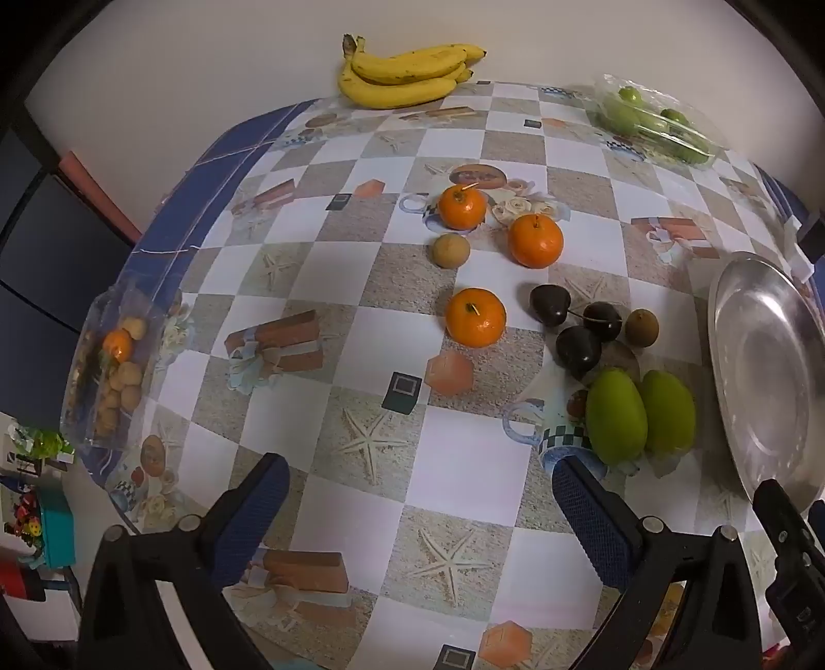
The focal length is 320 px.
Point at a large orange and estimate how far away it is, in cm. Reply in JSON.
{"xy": [477, 317], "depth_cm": 17.8}
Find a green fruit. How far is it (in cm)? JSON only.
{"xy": [614, 413], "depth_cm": 14.3}
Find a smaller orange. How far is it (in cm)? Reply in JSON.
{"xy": [462, 205], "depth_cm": 21.2}
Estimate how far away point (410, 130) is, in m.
0.30
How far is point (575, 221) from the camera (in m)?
0.22
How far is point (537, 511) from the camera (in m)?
0.16
